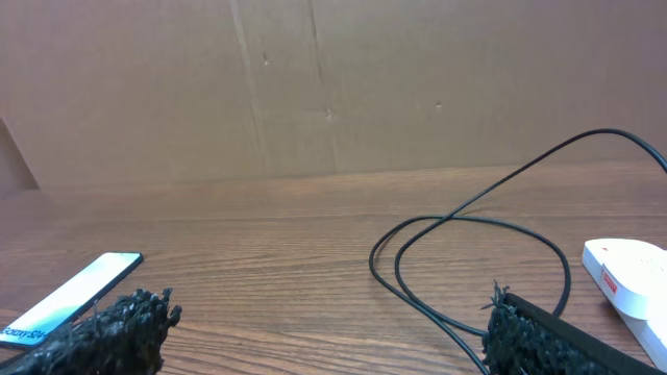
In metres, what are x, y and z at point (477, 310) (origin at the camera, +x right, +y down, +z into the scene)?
(0.137, 0.116, 0.312)

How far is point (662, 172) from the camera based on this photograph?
0.47m

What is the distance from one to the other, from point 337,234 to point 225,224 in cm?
19.5

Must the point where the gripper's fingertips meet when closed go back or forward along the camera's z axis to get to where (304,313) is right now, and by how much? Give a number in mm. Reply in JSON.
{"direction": "forward", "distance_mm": 253}

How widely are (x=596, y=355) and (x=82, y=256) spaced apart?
0.65 m

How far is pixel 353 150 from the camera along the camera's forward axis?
2.042 ft

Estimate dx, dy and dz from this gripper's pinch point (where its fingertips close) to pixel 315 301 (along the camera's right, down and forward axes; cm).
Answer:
(-1.6, 8.9, 26.6)

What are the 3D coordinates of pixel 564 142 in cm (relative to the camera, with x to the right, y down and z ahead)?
(37.0, -6.9, 53.1)

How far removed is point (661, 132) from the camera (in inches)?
19.54

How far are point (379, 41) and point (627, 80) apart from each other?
0.36 meters

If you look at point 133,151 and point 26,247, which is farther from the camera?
point 133,151

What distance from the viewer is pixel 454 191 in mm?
521

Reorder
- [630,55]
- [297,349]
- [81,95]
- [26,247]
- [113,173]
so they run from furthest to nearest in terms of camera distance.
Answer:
1. [113,173]
2. [81,95]
3. [26,247]
4. [630,55]
5. [297,349]

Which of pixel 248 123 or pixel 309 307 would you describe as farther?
pixel 248 123

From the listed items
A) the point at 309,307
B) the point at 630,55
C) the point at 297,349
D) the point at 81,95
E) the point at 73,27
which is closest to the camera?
the point at 297,349

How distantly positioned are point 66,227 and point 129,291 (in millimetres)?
337

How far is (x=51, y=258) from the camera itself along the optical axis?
1.768 ft

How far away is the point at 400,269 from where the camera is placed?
1.251 feet

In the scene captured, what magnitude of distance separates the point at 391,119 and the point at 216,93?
0.33m

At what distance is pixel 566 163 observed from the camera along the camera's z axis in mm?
542

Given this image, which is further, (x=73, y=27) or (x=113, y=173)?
(x=113, y=173)

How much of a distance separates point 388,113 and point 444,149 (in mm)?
116

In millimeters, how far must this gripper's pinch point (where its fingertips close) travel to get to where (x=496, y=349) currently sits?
47

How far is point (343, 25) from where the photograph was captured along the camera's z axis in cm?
53.5

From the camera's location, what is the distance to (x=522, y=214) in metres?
0.44

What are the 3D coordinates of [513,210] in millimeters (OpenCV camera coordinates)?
(244, 34, 449)

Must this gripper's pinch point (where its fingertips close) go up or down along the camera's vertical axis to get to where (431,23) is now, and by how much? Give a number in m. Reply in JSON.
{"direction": "up", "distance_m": 0.279}
